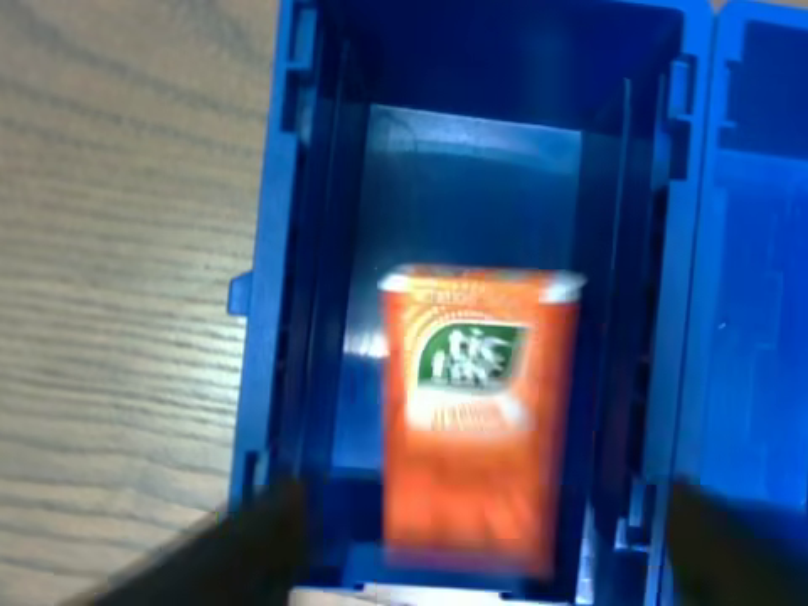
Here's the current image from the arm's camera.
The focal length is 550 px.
Tell me the horizontal and vertical moves to align the end effector with the blue tray at (738, 175). Give it in mm. No need to be exact. Use a full sentence.
To aim the arm at the blue tray at (738, 175), jog it 90 millimeters to the right and 27 millimeters up.
If we only count the gripper's forward direction, how far is the blue tray at (738, 175) from the fingertips, in mm? No need to be exact. Use a full sentence.
Along the tool axis, the blue tray at (738, 175) sits beyond the tool tip by 140 millimeters.
